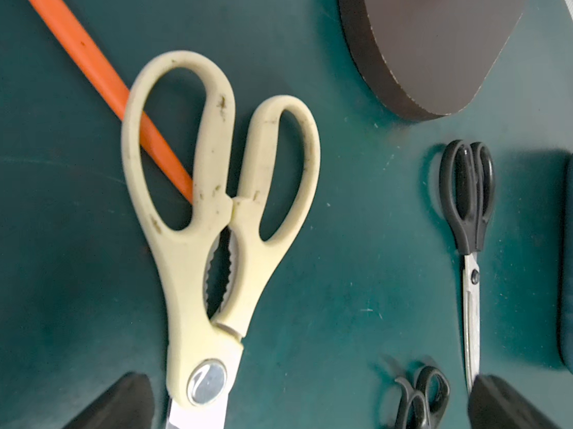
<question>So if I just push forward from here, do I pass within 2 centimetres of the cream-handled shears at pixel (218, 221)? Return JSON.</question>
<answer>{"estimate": false}</answer>
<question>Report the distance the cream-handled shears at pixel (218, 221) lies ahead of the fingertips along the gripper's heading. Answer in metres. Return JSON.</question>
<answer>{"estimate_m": 0.048}</answer>
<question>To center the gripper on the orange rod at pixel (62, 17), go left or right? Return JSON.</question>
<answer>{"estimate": "left"}</answer>
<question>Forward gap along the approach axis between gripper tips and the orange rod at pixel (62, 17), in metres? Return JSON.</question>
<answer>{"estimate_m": 0.058}</answer>
